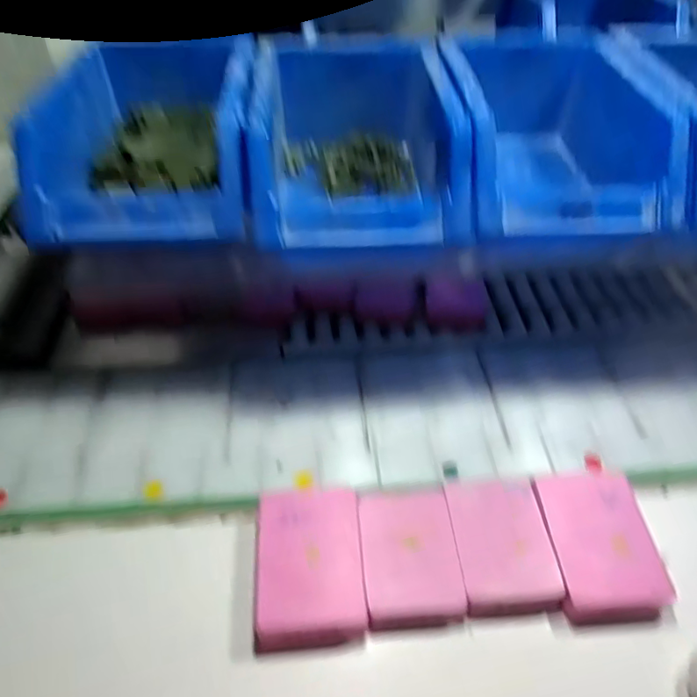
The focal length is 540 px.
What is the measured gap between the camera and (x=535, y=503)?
0.324 metres

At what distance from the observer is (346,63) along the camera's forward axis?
0.400 metres

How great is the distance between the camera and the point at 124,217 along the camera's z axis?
0.303 metres

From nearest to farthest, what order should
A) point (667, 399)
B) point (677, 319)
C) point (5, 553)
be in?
1. point (5, 553)
2. point (667, 399)
3. point (677, 319)

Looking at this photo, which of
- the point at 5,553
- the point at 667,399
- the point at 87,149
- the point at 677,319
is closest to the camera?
the point at 5,553

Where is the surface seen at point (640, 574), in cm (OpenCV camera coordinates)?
(16.0, 12.4, 29.5)

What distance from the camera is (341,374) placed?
404 mm

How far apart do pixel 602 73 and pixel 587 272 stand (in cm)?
18.3

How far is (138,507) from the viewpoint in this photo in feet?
1.109

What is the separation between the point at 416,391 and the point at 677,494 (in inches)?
7.21

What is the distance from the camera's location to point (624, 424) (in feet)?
1.237

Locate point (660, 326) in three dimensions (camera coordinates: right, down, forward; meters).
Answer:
(0.262, -0.018, 0.452)

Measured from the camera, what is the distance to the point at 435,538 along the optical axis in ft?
1.013

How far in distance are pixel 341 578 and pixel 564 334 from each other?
0.278 m

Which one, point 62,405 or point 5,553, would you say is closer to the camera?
point 5,553

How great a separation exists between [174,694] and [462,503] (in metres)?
0.184

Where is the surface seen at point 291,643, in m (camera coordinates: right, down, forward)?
(-0.030, 0.155, 0.283)

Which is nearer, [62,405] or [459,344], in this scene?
[62,405]

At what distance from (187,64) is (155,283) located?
0.167 m

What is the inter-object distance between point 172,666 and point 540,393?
29.0 cm

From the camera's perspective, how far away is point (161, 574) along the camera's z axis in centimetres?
31.4

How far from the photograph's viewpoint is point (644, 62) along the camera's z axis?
0.357 meters

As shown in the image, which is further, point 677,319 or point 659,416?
point 677,319
